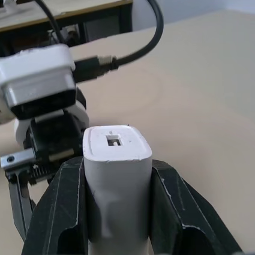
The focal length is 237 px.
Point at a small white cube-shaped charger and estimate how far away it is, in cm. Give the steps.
Location: (115, 170)
Endpoints: (93, 199), (148, 199)
Span in pixels = 148 - 93 = 55 px
True span ≈ 1.8 cm
Distance = focal length · true span / span in pixels = 237 · 1.8 / 55 = 7.8 cm
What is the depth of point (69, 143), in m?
0.17
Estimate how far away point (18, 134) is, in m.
0.19
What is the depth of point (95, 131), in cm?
9.1
